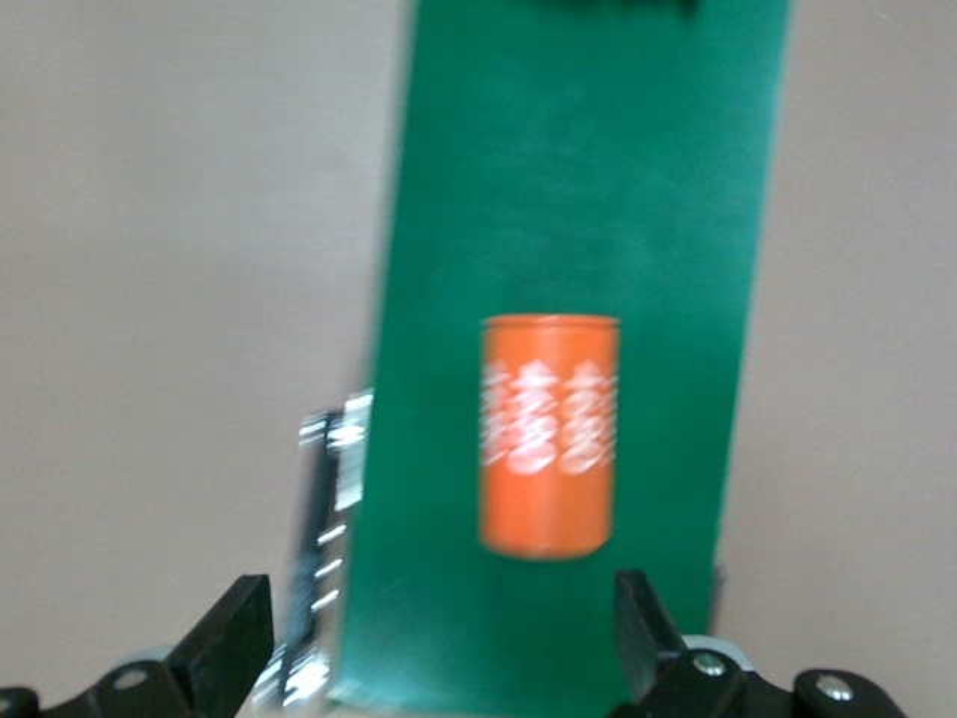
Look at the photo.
From the image, the width of the orange cylinder is estimated at 52 mm.
From where the picture was taken, the orange cylinder is about 216 mm away.
In real life, the orange cylinder is about 93 mm long.
